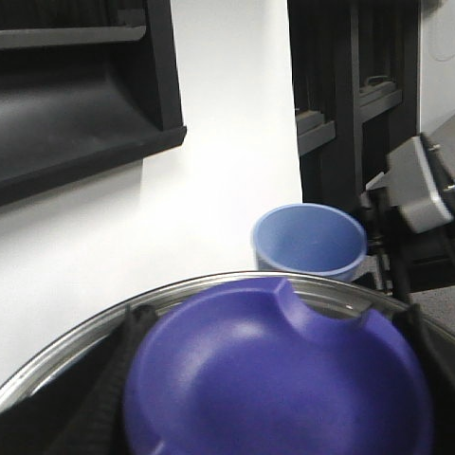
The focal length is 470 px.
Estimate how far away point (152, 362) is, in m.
0.085
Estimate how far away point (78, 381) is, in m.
0.076
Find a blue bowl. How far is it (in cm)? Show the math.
Position in the image: (242, 372)
Opposite edges: (132, 366), (419, 366)
Apparent size = 419 − 132 = 287 px
Real size ≈ 5.2 cm
Distance from the camera = focal length × real size / apparent size = 470 × 5.2 / 287 = 8.5 cm
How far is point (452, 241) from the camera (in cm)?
33.0
